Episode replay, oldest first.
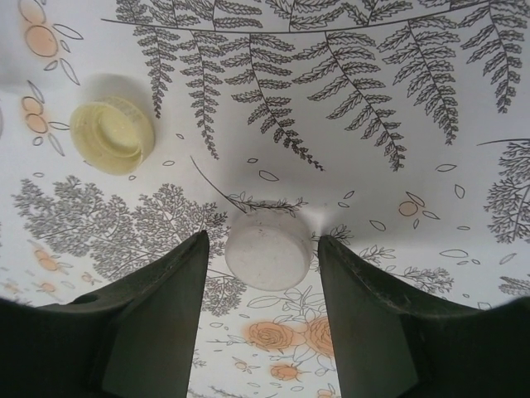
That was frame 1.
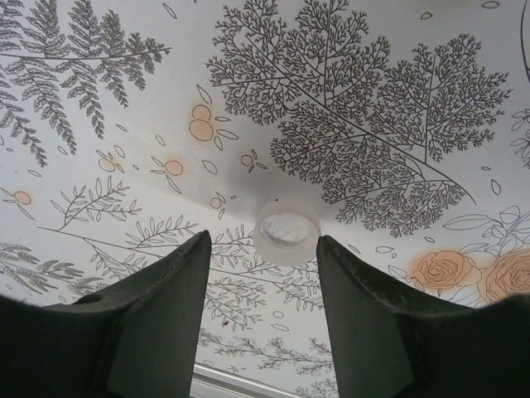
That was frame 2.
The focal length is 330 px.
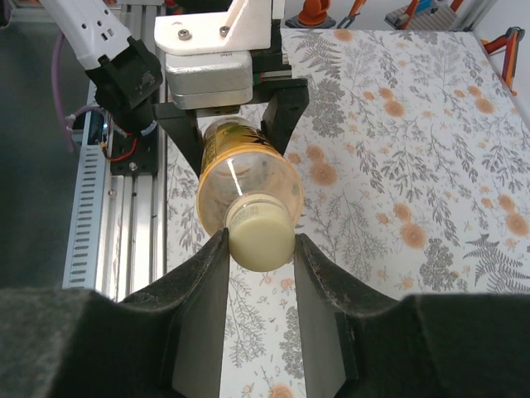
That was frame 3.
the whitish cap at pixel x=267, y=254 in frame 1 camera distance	14.7 centimetres
